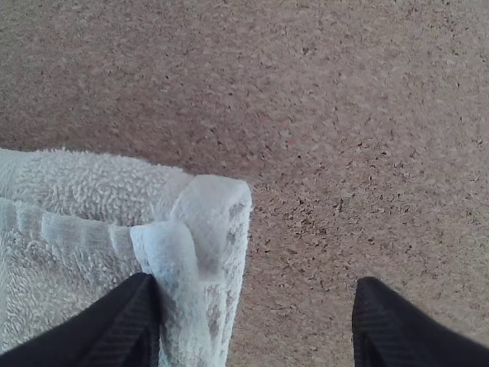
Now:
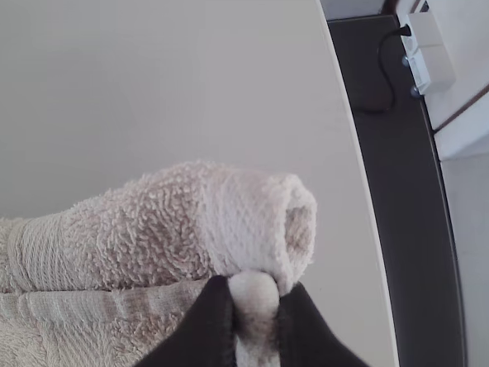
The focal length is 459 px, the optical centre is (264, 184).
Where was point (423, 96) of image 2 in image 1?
out of view
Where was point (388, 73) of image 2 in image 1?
out of view
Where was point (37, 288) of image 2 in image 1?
out of view
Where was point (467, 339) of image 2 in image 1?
out of view
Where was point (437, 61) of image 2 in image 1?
out of view
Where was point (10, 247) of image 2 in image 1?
out of view
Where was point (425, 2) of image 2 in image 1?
out of view
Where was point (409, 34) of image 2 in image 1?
out of view
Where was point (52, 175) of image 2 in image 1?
out of view
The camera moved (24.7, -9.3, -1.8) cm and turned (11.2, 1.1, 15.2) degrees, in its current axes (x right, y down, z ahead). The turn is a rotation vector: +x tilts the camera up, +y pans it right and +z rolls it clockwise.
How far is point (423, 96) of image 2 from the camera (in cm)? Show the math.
Match in image 1: out of view, so can't triangulate
Estimated depth ≈ 92.7 cm
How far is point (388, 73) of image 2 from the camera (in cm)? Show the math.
Match in image 1: out of view, so can't triangulate
Estimated depth ≈ 94.0 cm
